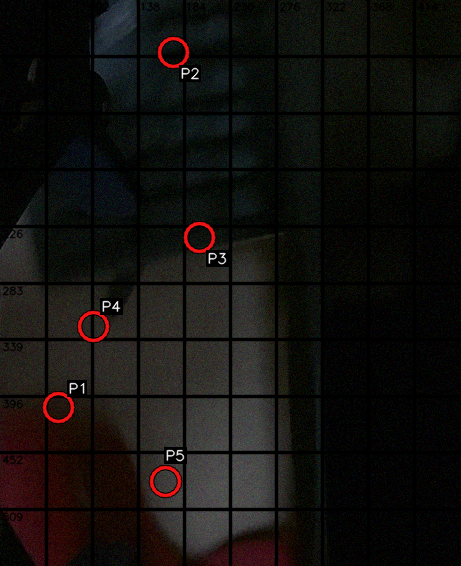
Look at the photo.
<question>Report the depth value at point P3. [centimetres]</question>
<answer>26.6 centimeters</answer>
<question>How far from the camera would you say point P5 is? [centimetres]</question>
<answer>28.2 centimeters</answer>
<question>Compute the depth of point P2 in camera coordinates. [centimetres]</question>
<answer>24.6 centimeters</answer>
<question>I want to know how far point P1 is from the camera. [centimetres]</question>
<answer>24.5 centimeters</answer>
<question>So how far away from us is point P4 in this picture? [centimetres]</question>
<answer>25.7 centimeters</answer>
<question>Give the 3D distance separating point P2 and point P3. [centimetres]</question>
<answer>9.8 centimeters</answer>
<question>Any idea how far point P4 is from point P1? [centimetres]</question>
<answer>4.4 centimeters</answer>
